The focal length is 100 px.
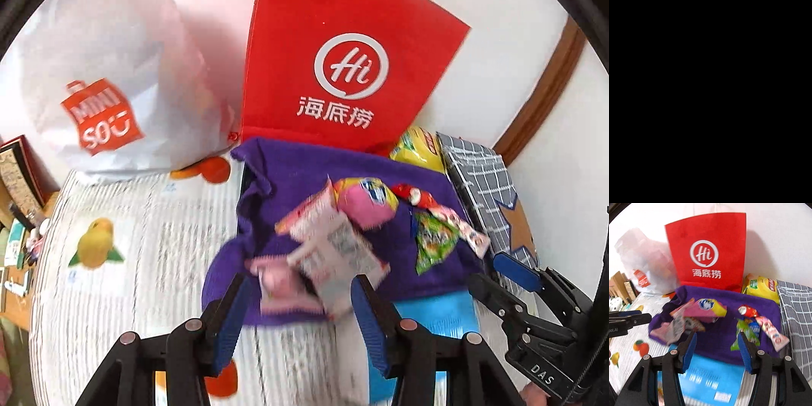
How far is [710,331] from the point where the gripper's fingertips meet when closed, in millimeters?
124

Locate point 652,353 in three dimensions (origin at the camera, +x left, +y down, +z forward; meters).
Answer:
(0.174, 0.138, 0.214)

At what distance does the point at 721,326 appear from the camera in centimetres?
25.4

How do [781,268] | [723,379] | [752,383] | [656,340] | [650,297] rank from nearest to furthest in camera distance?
[723,379], [752,383], [656,340], [781,268], [650,297]

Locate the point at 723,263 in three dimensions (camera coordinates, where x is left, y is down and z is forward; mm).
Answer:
(-33, -112, 246)

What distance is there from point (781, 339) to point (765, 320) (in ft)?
0.233

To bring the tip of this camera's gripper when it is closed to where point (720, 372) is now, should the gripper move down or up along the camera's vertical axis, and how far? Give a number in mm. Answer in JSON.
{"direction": "down", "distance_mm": 69}

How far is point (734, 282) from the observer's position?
27.8cm

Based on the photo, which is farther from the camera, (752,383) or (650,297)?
(650,297)

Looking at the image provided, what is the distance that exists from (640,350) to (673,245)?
340 mm

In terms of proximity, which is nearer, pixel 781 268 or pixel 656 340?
pixel 656 340

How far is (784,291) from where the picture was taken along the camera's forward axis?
24.0 cm

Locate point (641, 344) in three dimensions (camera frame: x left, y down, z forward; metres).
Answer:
(0.225, 0.125, 0.232)

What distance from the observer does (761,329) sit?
0.742ft

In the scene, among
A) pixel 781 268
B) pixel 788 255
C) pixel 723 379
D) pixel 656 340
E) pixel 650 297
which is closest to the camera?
pixel 723 379

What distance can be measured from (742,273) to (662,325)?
0.855 ft

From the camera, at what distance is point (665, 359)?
63 millimetres

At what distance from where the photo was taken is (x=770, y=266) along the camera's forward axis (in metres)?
0.310

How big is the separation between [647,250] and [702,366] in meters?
0.376

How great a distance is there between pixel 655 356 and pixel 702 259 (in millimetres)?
308

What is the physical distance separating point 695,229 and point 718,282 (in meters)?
0.178

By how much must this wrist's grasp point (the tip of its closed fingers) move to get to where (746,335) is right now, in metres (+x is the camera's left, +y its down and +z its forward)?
(-0.059, 0.016, 0.043)

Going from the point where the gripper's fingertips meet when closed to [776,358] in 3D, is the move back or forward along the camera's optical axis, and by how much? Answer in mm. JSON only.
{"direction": "back", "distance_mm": 67}

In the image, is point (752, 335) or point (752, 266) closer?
point (752, 335)

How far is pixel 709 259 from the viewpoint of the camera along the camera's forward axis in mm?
251

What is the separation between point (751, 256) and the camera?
31.0 centimetres

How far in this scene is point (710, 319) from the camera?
23.6 centimetres
